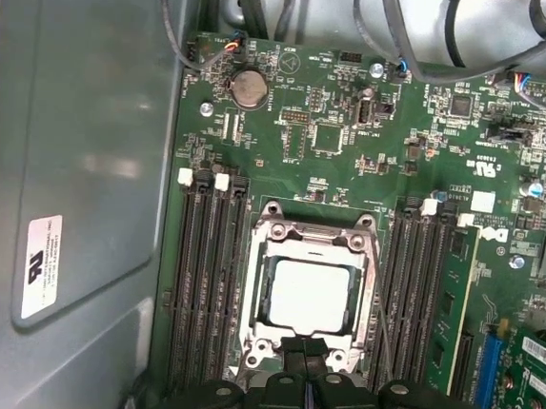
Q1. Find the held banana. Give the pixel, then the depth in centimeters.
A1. I can't tell, because I don't see any held banana.

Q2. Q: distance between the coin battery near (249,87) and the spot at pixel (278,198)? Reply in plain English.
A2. Approximately 6.6 centimetres.

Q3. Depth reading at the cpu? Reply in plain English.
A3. The camera is 22.0 centimetres from the cpu.

